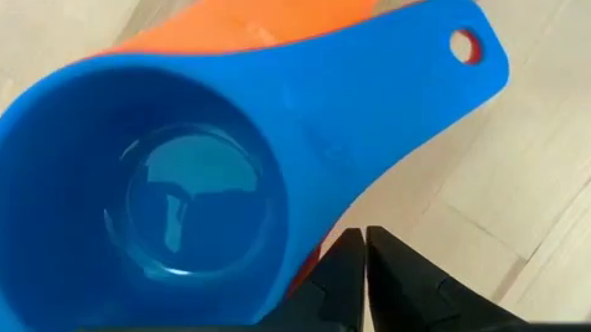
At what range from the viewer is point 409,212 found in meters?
0.152

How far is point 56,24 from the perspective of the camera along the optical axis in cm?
15.4

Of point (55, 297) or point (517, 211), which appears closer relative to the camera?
point (55, 297)

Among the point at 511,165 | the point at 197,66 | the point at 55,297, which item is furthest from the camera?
the point at 511,165

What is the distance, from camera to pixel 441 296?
64mm

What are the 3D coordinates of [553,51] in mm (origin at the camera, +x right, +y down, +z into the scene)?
(98, -44, 145)

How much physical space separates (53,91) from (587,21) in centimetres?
17.9

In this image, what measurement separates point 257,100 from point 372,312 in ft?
0.192

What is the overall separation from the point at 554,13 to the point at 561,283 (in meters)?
0.105

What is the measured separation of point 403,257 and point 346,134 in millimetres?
36

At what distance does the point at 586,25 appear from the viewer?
14.4 centimetres

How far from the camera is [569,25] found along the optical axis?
0.144 m

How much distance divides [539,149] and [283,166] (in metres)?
0.108

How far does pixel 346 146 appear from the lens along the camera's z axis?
0.342 ft

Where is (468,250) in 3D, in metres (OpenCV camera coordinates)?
(0.068, 0.033, 0.151)

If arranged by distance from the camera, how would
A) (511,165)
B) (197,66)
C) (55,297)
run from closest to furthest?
(197,66)
(55,297)
(511,165)

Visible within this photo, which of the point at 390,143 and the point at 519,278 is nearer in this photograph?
the point at 390,143

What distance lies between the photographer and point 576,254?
14.9 centimetres

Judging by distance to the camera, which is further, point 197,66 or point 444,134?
point 444,134

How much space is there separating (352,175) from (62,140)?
85 millimetres

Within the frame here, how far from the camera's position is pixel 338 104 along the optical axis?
0.104m

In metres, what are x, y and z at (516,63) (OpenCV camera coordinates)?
(0.084, -0.039, 0.146)

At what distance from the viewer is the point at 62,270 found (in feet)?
0.412
